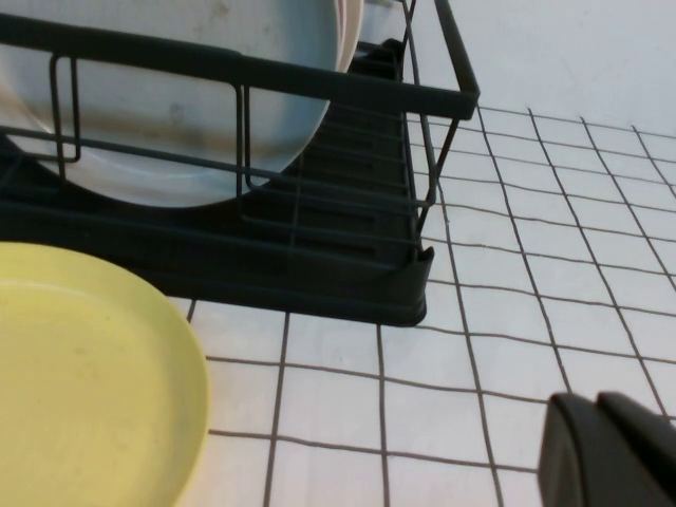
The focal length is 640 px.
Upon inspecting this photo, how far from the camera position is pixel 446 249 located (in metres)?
0.416

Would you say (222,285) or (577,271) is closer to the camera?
(222,285)

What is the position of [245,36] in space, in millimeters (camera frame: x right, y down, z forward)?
(-41, -110, 314)

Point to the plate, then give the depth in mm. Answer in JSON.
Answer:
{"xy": [85, 390], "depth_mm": 291}

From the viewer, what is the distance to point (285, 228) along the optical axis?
1.209 ft

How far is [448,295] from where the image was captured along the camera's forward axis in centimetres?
38.4

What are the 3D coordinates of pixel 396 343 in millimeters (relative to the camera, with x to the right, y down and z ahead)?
(36, 45, 347)

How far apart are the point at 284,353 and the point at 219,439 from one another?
60mm

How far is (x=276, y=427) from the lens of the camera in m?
0.295

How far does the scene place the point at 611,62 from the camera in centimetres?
54.9

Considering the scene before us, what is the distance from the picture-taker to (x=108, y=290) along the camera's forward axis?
0.322 m

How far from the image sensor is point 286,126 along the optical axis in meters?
0.333

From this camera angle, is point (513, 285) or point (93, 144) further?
point (513, 285)

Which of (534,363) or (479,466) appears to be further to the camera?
(534,363)

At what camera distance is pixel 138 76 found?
0.324 metres

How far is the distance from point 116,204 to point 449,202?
8.91 inches

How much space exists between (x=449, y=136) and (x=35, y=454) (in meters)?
0.225

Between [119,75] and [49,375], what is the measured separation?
0.494 feet
